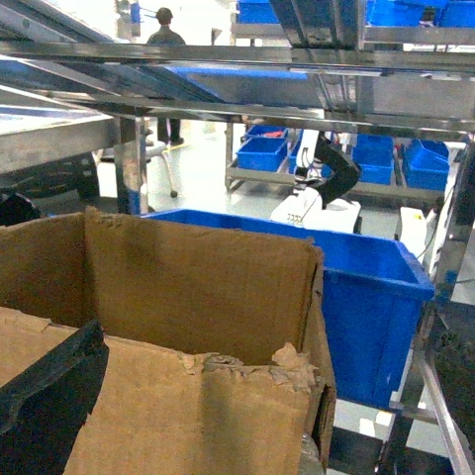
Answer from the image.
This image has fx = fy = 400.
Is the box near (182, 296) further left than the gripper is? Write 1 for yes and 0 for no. 1
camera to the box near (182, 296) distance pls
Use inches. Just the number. 20.5
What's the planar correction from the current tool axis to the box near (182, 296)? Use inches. left: 3.2 and down: 9.8
